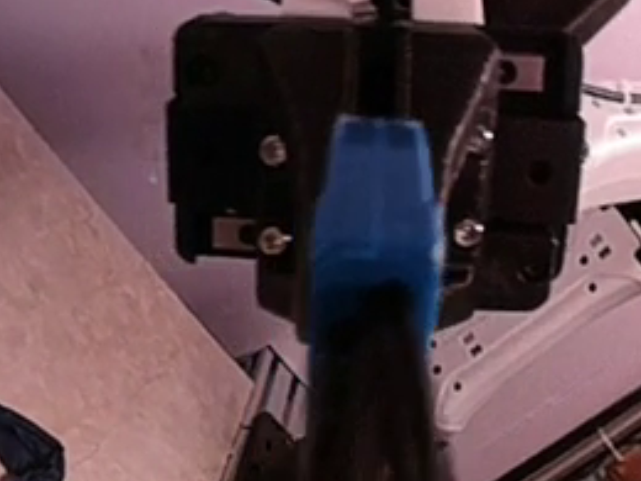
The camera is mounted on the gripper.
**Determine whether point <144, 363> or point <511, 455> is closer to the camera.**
Closer: point <144, 363>

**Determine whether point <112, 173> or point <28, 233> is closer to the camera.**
Closer: point <28, 233>

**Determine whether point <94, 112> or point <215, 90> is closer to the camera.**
Closer: point <215, 90>

